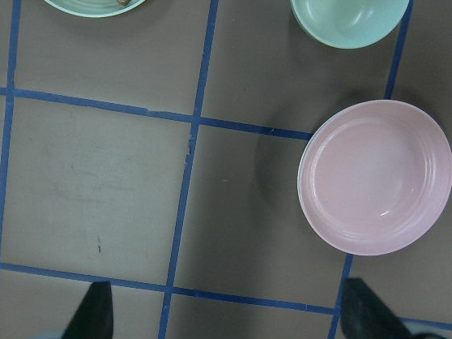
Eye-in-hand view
(1) How much lateral travel brings the tool tip in line with the white plate @ (82, 2)?
Solution: From here, 0.151 meters to the left.
(2) How much lateral travel brings the tool tip in line with the pink plate @ (375, 176)?
Solution: From here, 0.228 meters to the right.
(3) tell me up or down in the wrist image to point at the white plate @ (82, 2)
Solution: Move up in the image.
(4) Tell me whether the jaws would still fall short of the white plate @ (82, 2) once pushed 0.21 meters along their axis. Reply YES or NO.
Solution: YES
